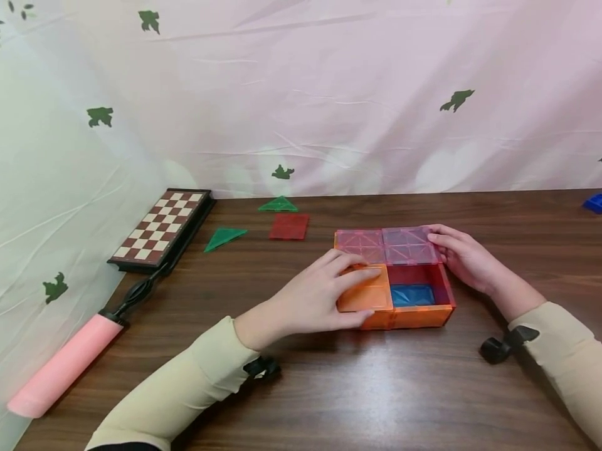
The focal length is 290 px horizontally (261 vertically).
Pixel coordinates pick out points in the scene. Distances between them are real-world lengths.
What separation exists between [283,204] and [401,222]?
26.5 centimetres

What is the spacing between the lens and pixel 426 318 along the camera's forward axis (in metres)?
0.390

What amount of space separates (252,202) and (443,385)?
21.68 inches

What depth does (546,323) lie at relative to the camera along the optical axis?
0.343m

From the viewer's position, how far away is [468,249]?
0.413 meters

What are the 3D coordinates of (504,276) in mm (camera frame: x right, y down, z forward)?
(285, 79, 389)

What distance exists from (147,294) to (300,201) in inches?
14.66

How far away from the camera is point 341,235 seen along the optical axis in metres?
0.481

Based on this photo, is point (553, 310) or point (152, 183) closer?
point (553, 310)

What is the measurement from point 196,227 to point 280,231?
19.8 centimetres

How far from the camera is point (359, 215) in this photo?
2.023ft

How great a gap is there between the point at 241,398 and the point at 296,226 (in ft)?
1.125

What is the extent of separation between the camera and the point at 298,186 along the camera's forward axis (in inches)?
25.82

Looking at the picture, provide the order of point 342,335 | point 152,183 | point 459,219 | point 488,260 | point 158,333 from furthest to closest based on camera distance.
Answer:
1. point 152,183
2. point 459,219
3. point 158,333
4. point 342,335
5. point 488,260

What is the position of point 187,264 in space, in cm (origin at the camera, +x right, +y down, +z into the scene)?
(-23.1, 8.8, 60.4)

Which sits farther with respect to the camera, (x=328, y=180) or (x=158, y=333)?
(x=328, y=180)

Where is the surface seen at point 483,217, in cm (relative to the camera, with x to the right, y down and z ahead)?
(36.2, -1.8, 55.4)

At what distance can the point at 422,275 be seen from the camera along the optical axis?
0.480 meters

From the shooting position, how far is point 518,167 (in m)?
0.538

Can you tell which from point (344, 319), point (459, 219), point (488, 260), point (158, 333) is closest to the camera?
point (344, 319)

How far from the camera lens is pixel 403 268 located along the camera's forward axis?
1.661ft

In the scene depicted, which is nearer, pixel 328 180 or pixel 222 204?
pixel 328 180

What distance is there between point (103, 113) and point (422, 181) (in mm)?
631
